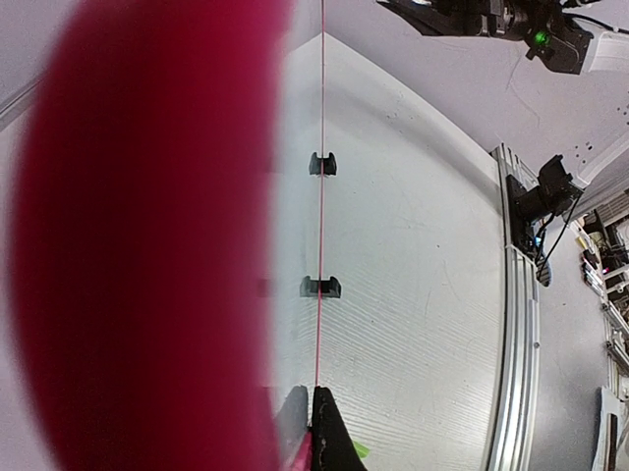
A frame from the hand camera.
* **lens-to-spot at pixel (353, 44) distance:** 0.63 meters
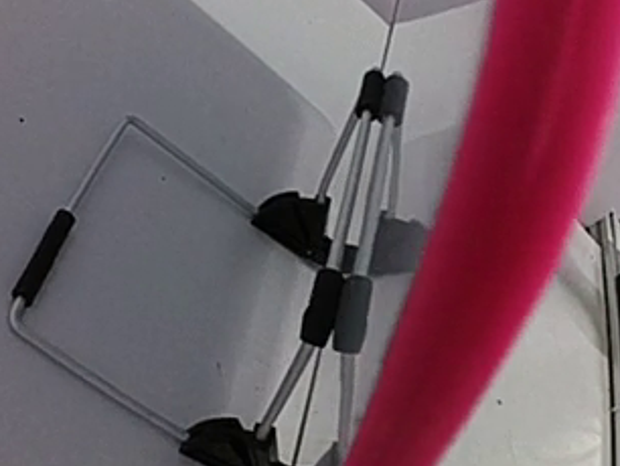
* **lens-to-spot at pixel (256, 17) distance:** 0.55 meters
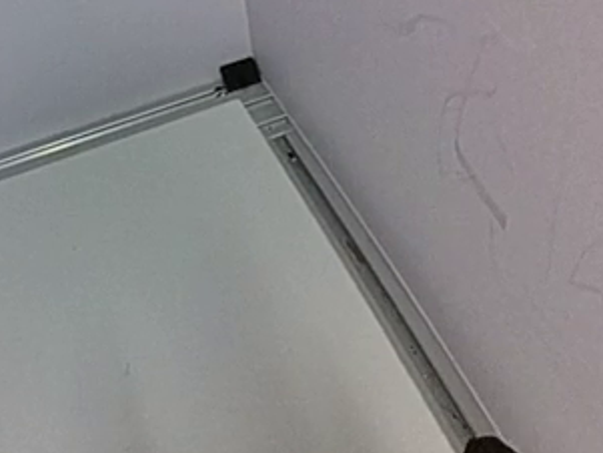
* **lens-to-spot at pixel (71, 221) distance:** 0.45 meters
